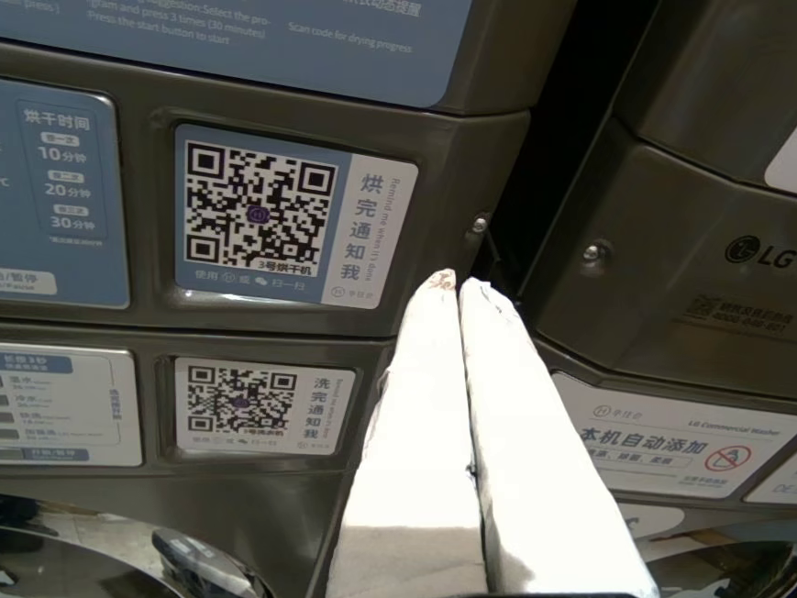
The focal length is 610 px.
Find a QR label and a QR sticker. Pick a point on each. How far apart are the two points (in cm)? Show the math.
QR label: at (257, 406), depth ≈ 36.0 cm
QR sticker: at (257, 193), depth ≈ 25.7 cm
Gap in the image plane ≈ 10.4 cm
Depth gap = 36.0 − 25.7 = 10.3 cm
Distance = √(gap in the image plane² + depth gap²) = √(10.4² + 10.3²) = 14.6 cm
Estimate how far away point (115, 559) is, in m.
0.499
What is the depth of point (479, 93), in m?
0.244
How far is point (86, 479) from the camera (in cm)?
38.0
